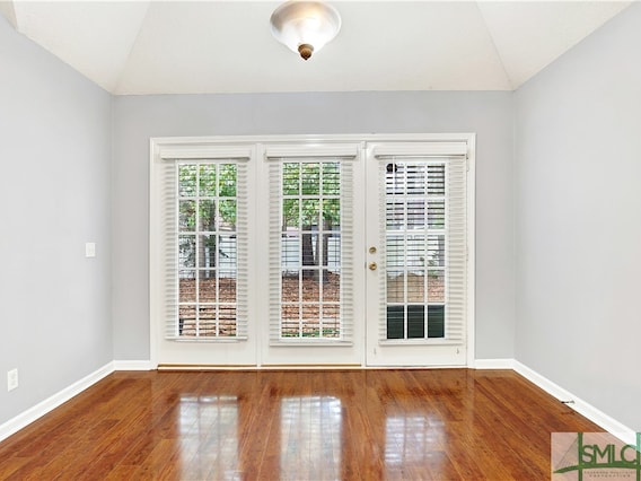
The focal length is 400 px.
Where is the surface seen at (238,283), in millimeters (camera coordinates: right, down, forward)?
(-714, 378, 3452)

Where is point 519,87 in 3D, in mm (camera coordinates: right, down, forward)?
(1654, -1273, 3395)

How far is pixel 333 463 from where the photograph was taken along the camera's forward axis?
201 cm

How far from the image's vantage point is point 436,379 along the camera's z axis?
324cm

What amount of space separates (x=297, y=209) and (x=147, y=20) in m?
1.82

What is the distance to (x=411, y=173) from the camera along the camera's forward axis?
3477 millimetres

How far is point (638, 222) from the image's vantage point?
2.19m

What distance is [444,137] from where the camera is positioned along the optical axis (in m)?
3.47

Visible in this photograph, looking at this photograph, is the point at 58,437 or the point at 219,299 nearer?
the point at 58,437

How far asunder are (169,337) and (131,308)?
42 centimetres

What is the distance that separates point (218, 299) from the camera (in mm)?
3453

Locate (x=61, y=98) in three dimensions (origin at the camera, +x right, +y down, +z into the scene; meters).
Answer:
(-1.83, -1.00, 2.75)

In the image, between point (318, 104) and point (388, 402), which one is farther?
point (318, 104)

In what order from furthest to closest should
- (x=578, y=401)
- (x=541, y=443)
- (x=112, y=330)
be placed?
(x=112, y=330), (x=578, y=401), (x=541, y=443)

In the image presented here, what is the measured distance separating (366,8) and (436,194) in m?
1.56

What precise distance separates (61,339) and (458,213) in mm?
3228

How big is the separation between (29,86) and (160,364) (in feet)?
7.60

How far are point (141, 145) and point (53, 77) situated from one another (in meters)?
0.85

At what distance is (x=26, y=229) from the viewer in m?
2.41

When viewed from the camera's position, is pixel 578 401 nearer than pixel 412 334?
Yes

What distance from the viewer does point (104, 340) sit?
3.28 meters

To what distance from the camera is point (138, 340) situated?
343 cm

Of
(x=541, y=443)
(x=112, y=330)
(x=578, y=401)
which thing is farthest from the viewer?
(x=112, y=330)
